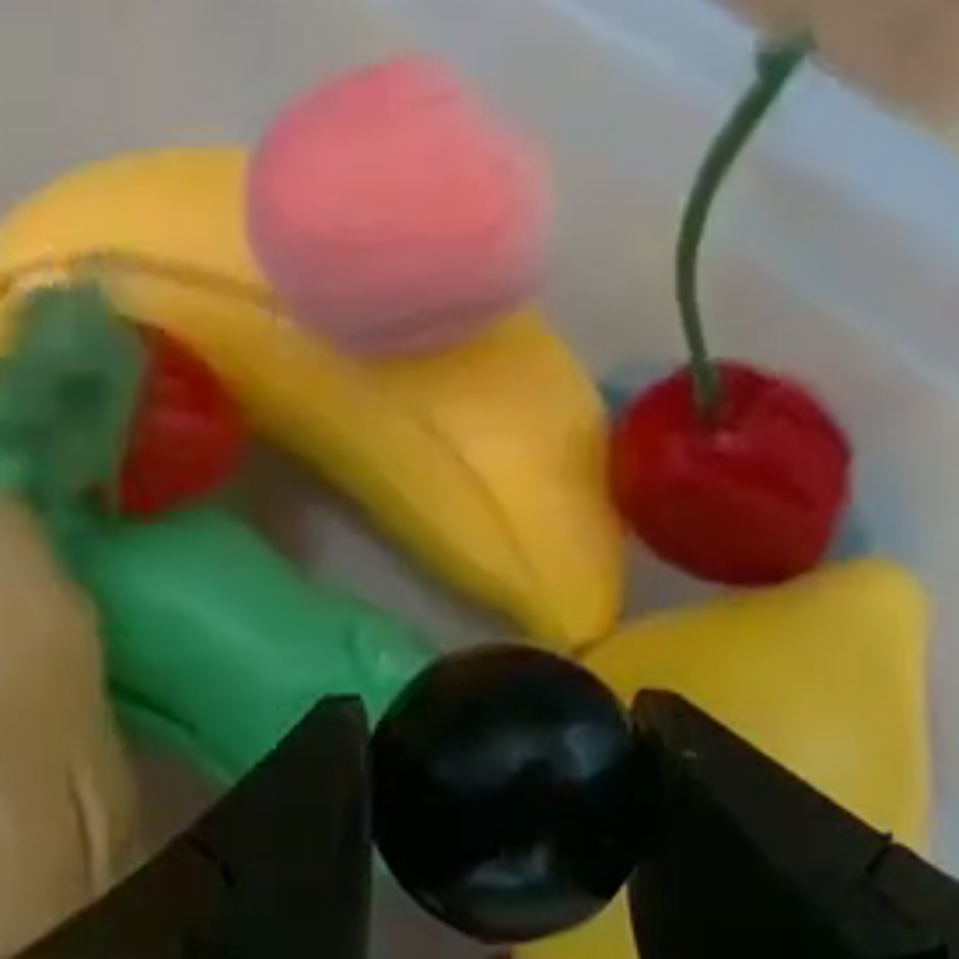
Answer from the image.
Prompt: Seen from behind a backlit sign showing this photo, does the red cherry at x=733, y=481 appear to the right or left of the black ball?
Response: left

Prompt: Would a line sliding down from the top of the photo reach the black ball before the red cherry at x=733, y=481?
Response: no

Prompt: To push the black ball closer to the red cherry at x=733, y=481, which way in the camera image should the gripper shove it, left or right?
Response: right

